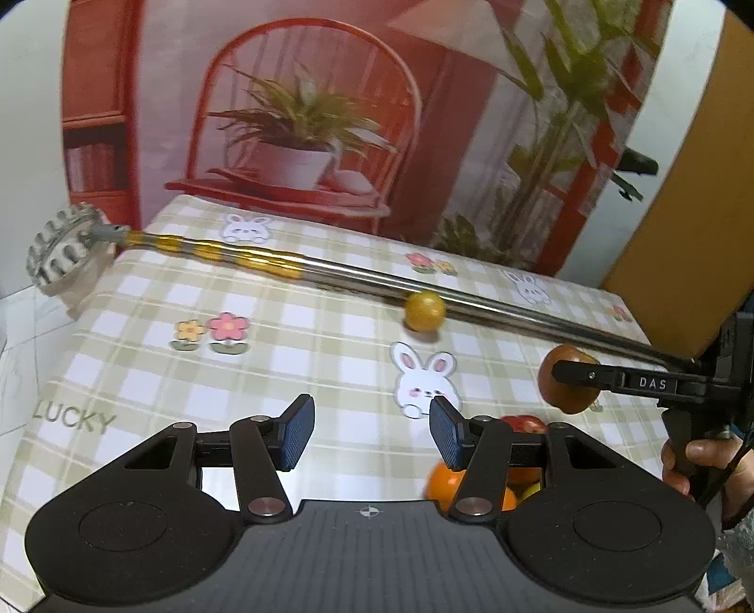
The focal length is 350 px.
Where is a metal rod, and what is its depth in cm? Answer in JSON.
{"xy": [286, 264], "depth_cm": 39.0}
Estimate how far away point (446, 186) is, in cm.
67.7
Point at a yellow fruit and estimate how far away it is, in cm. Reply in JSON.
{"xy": [425, 307], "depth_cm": 37.0}
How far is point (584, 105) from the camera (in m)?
0.543
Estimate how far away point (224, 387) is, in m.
0.273
